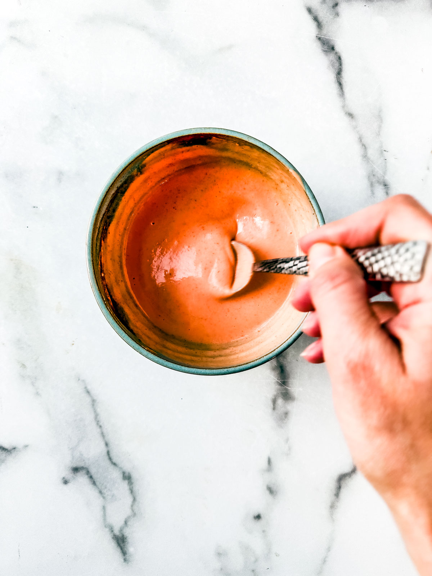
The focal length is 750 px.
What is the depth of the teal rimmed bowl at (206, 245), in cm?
35.8
